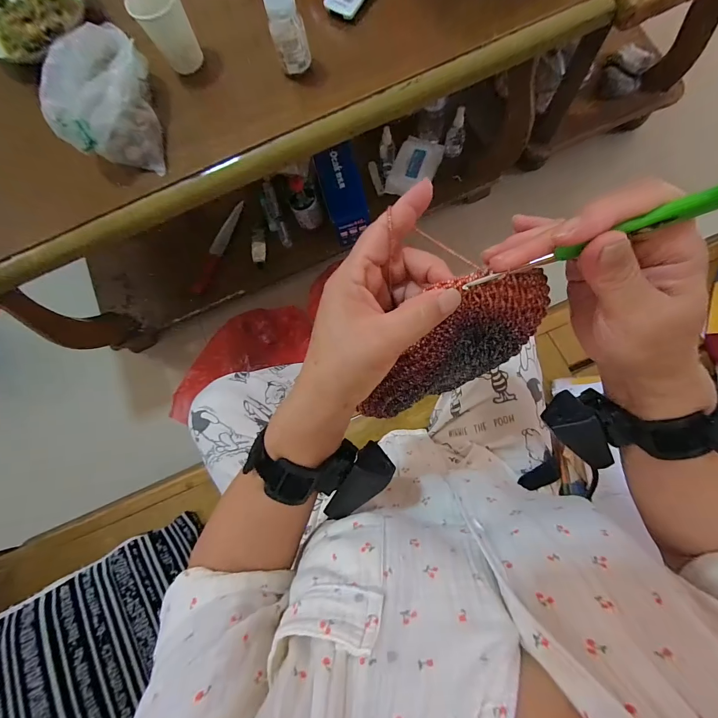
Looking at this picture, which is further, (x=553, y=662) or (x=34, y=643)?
(x=34, y=643)

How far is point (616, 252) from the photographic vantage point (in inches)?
5.77

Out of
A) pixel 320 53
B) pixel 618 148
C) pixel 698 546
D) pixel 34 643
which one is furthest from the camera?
pixel 618 148

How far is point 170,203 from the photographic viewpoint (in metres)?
0.490

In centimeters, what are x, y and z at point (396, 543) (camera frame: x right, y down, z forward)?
(2.6, 12.8, 22.8)

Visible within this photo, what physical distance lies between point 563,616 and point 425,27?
0.719 m

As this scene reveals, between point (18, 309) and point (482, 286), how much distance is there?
0.817m

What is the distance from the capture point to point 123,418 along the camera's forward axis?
3.936 ft

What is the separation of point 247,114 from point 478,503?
61.7cm

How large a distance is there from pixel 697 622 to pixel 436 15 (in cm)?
73.1

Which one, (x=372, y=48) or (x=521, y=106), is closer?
(x=372, y=48)

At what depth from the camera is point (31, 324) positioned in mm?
646

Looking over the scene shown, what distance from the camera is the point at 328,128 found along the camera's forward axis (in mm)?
499

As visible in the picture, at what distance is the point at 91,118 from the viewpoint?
1.407 ft

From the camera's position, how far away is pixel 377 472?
24.2cm

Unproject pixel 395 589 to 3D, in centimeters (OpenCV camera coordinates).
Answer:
(2.2, 13.9, 19.8)

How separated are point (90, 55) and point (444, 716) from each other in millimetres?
754

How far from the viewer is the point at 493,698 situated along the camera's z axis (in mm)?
142

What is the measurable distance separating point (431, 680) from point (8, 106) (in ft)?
3.918

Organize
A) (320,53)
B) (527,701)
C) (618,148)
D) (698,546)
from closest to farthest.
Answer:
1. (527,701)
2. (698,546)
3. (320,53)
4. (618,148)

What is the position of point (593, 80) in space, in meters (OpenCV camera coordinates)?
(0.562, -0.668, 0.788)

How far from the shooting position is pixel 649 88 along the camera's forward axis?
0.758 meters
